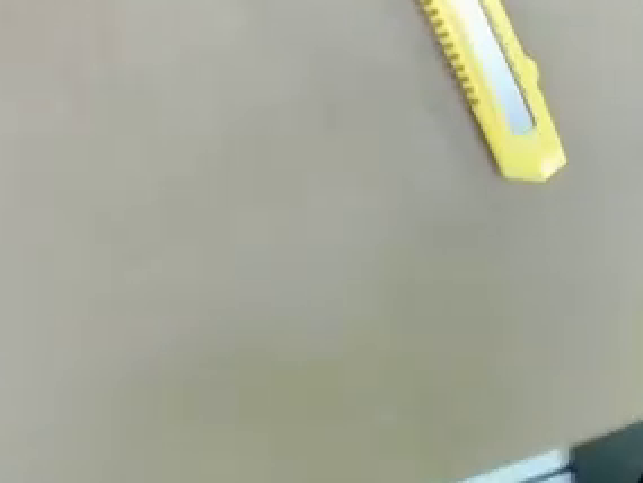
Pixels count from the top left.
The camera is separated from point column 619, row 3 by 26.2 cm.
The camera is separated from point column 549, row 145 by 26.5 cm.
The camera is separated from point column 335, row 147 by 27.5 cm.
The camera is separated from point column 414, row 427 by 29.6 cm.
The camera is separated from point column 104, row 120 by 27.5 cm.
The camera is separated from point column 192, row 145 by 27.6 cm.
